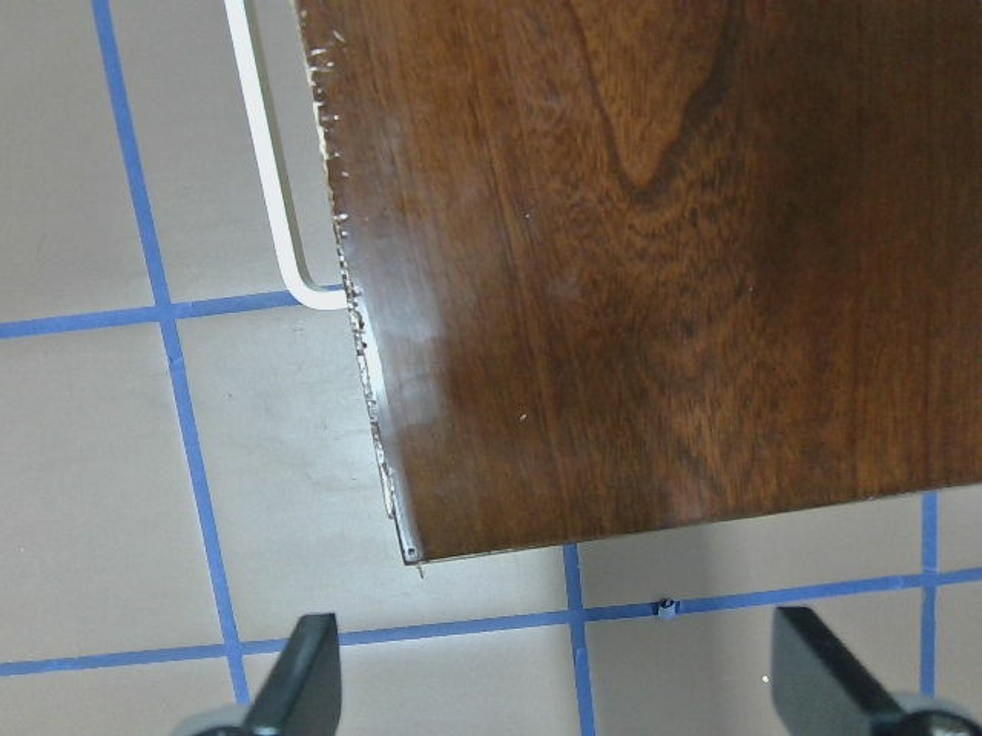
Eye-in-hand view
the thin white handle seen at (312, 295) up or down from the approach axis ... Up.
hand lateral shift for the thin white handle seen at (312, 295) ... 9 cm to the left.
